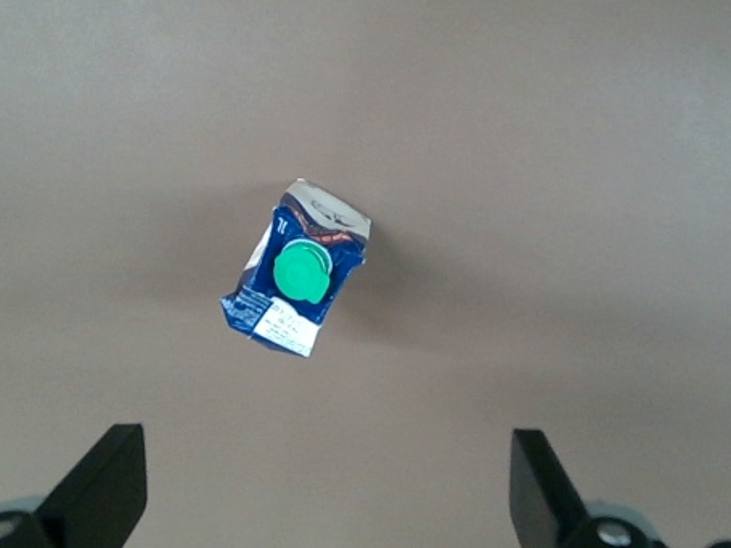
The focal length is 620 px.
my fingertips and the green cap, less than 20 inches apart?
Yes

